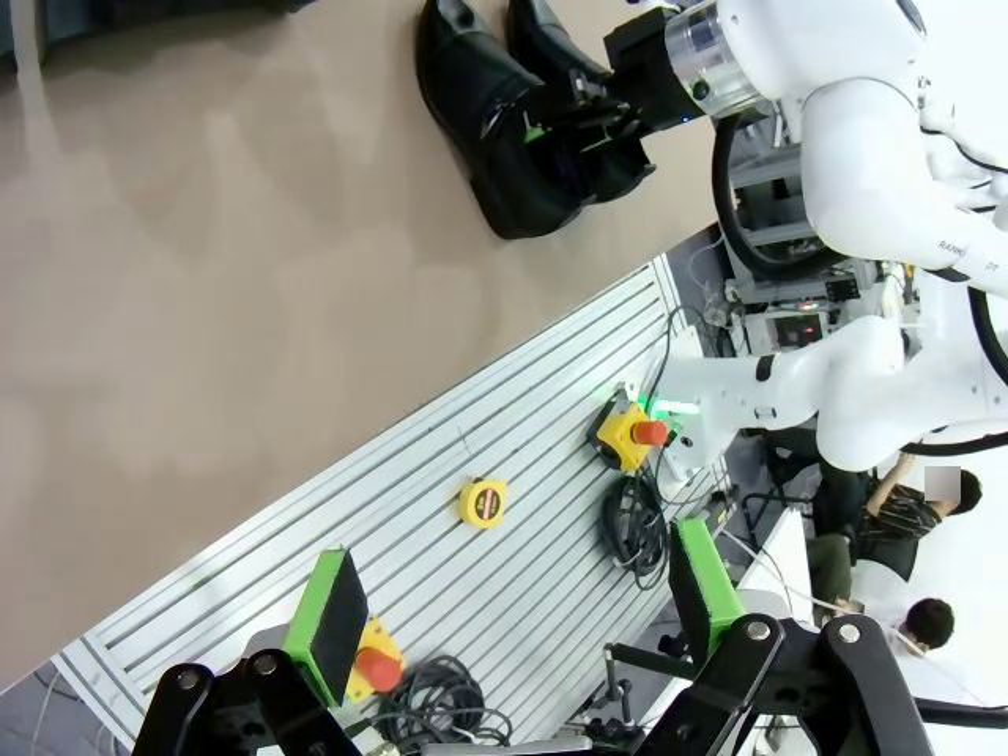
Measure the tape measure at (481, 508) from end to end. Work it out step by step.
Actual size ≈ 5.6 cm
Edge pixels: (480, 526), (485, 481)
Apparent size = sqrt((485 - 480)^2 + (526 - 481)^2) = 45 px
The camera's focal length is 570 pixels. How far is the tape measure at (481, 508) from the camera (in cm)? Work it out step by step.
Depth = focal length * actual size / apparent size = 570 * 5.6 / 45 = 70.9 cm
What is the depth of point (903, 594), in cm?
263.9
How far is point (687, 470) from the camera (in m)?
0.95
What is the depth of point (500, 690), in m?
0.73
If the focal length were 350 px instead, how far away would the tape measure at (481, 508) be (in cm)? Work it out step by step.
Depth = focal length * actual size / apparent size = 350 * 5.6 / 45 = 43.6 cm
